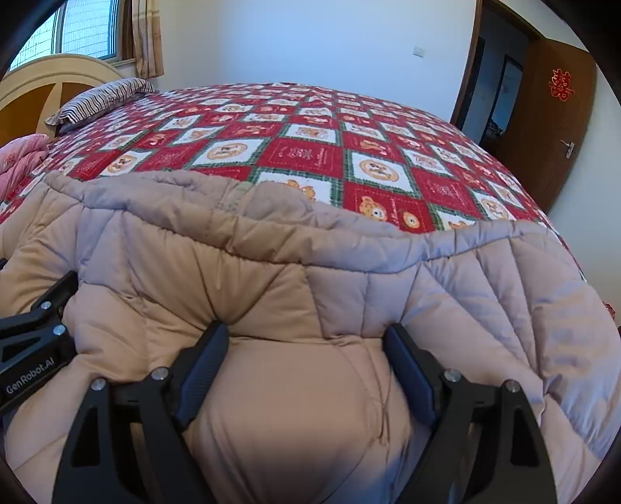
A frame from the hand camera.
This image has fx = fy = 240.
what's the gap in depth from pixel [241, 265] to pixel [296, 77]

1.335 m.

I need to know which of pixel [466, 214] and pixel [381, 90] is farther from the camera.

Farther: pixel [381, 90]

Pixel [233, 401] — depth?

About 0.073 m from the camera.

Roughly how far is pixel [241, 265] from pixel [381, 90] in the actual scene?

Around 2.046 m, point to point.

